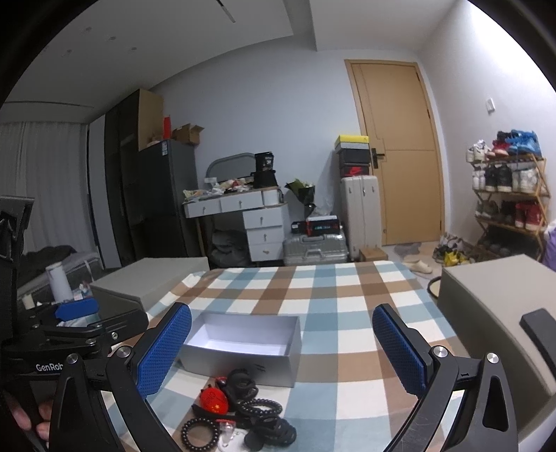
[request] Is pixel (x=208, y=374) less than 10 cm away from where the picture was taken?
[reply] nope
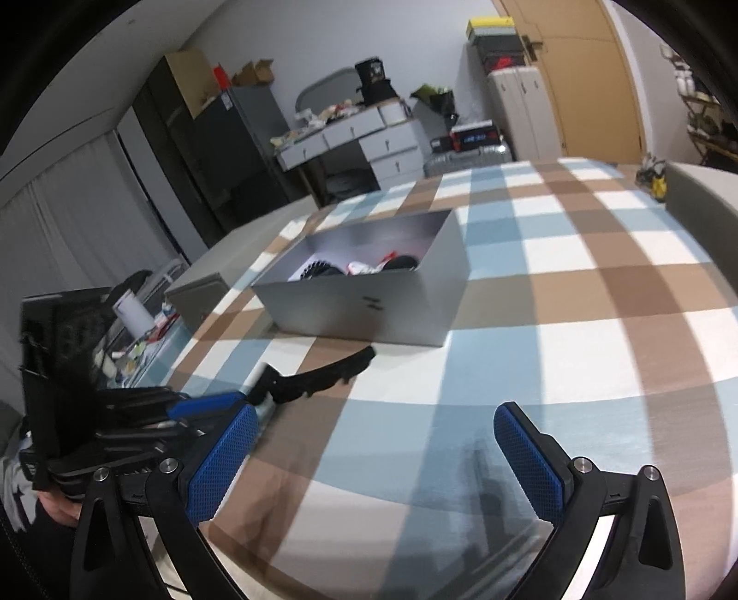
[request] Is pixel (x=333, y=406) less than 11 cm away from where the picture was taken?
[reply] nope
